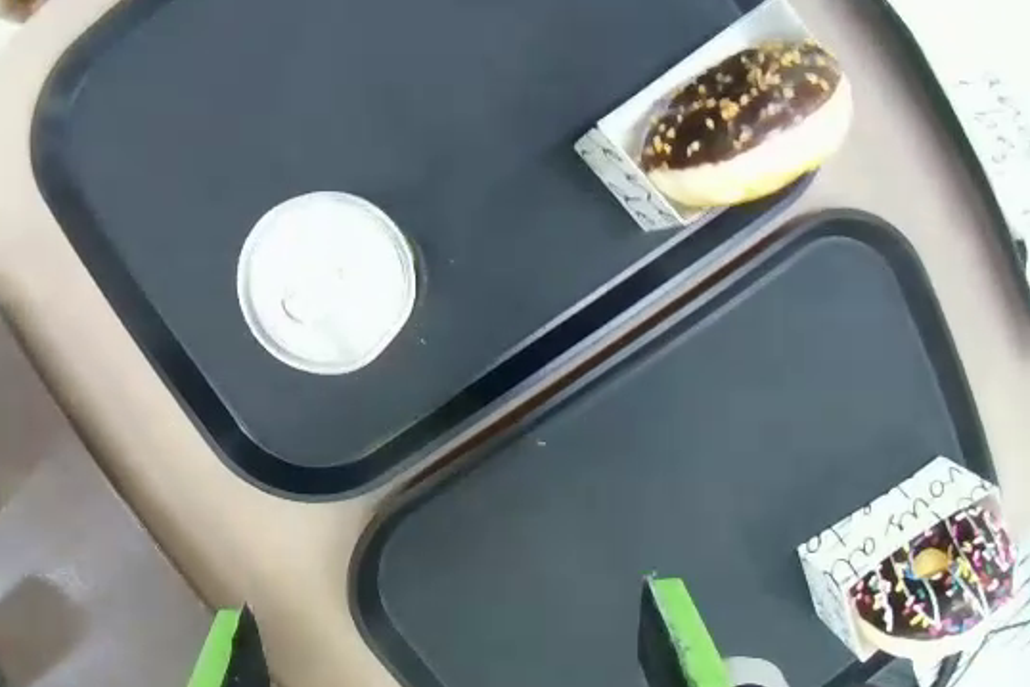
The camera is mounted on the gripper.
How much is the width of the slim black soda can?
2 inches
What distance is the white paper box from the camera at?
8 inches
